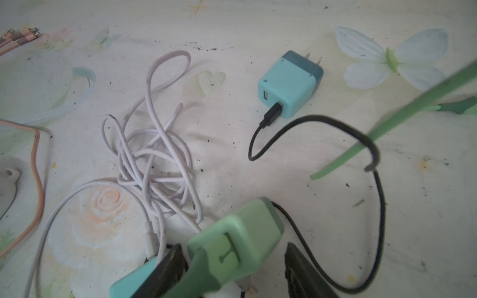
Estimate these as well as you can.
If the end effector should aim straight at the green charger seen at (x=240, y=232), what in-plane move is needed? (in mm)
Just 4 millimeters right and 24 millimeters up.
